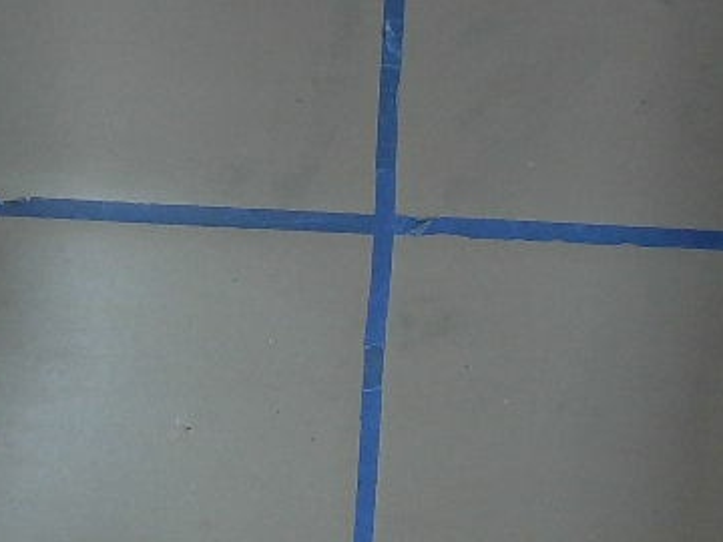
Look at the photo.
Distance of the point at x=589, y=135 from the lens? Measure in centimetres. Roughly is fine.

46 cm

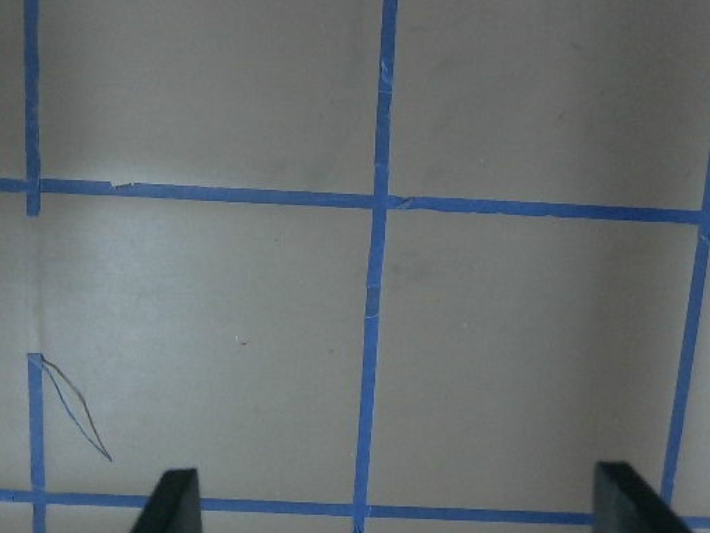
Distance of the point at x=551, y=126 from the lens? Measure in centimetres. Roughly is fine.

46 cm

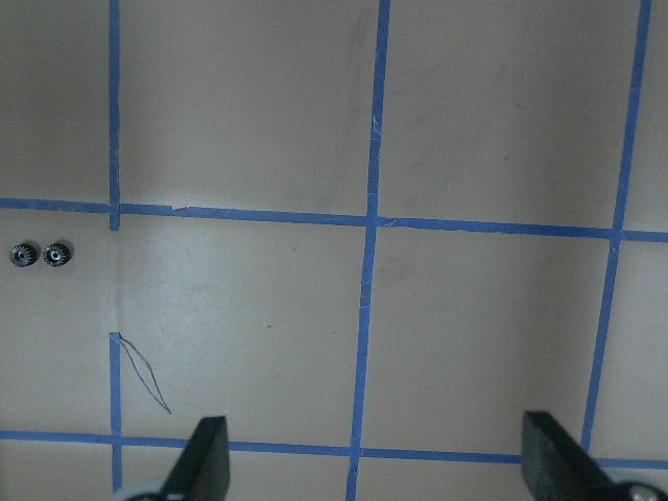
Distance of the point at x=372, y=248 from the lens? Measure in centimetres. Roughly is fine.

47 cm

